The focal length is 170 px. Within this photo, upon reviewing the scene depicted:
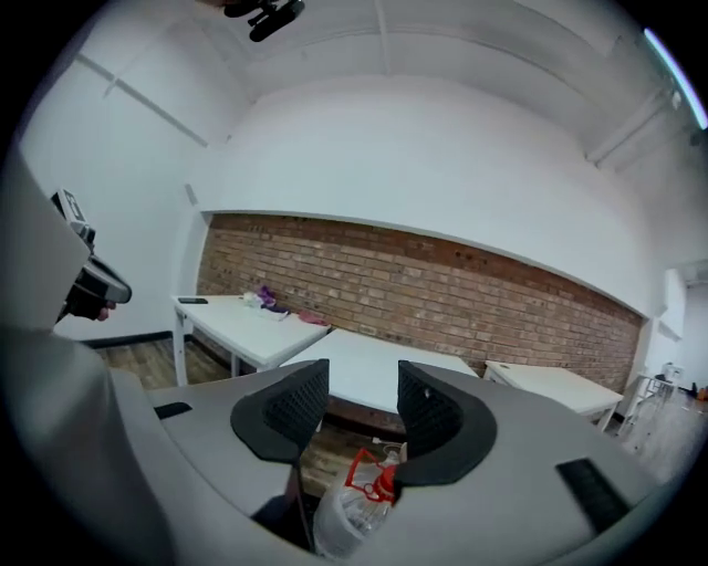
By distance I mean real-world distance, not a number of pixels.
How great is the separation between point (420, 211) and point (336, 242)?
1.829 ft

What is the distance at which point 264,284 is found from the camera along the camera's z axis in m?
1.17

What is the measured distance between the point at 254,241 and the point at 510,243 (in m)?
1.79

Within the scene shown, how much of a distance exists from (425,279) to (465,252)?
1.009 ft

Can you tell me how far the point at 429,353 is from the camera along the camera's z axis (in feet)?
2.98

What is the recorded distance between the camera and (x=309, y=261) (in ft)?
3.66

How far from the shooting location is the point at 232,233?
1.28 metres

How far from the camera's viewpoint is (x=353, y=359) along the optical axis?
65.3cm

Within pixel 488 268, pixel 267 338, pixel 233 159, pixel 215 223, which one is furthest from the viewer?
pixel 215 223

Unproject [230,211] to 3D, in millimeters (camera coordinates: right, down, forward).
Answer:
(-1136, -619, 1165)

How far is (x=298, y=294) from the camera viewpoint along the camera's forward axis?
111.5 cm

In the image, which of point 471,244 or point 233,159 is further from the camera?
point 233,159

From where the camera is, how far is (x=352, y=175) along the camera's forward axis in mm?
941

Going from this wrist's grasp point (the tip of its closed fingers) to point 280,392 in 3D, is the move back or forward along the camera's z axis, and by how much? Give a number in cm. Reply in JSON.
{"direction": "back", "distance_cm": 4.9}

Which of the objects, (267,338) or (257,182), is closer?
(267,338)

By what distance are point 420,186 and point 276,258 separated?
1.10 m

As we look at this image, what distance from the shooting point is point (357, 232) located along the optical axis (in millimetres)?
1062

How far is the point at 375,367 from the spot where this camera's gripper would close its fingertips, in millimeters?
593

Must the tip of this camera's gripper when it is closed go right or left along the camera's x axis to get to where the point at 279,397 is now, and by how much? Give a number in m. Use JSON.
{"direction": "left", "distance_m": 0.027}

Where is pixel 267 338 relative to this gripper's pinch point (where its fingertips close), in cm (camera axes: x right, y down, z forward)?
(-38.1, 17.6, 50.7)

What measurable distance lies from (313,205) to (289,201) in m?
0.20

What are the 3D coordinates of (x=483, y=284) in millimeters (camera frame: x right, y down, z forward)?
(753, 10, 900)

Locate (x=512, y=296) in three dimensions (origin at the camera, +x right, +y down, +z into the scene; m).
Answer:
(0.967, 0.089, 0.856)

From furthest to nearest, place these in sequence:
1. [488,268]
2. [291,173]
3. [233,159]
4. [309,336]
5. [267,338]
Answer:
[233,159], [291,173], [488,268], [309,336], [267,338]

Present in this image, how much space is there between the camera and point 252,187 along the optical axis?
1.09 metres

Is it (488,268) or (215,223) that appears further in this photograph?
(215,223)

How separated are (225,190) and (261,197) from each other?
1.789 feet
